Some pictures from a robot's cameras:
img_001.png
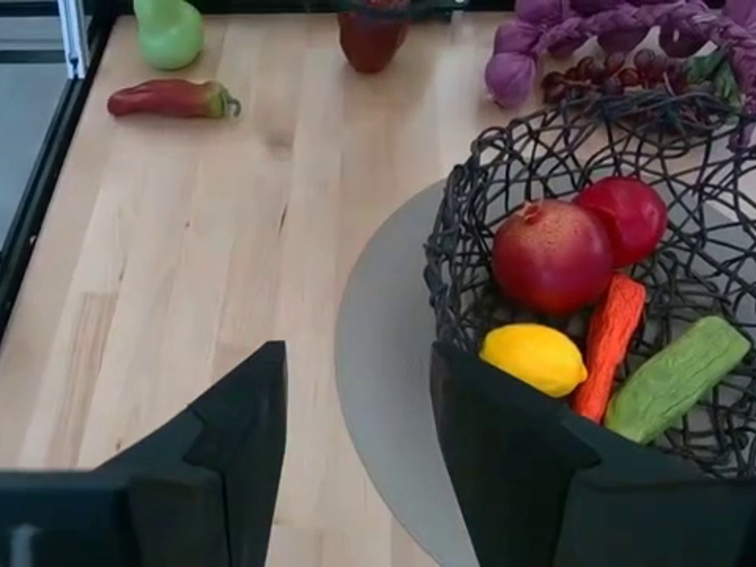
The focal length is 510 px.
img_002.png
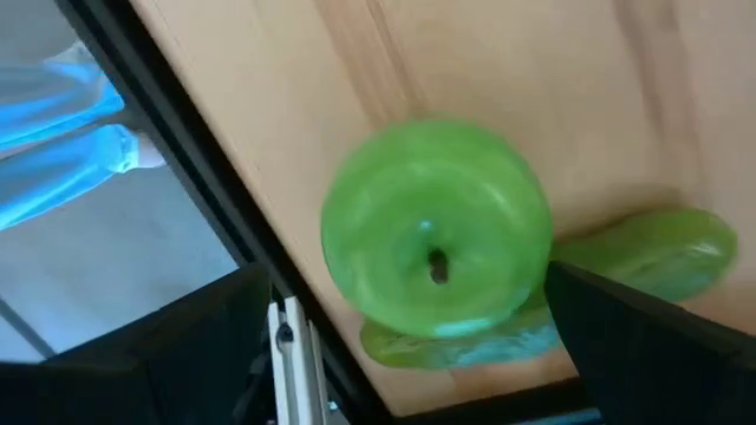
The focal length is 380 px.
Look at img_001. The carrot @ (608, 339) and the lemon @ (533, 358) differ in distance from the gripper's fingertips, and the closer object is the lemon.
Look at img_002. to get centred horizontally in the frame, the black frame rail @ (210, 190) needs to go right.
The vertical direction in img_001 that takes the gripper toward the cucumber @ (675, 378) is down.
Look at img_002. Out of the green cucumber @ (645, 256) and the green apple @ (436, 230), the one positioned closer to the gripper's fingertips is the green apple.
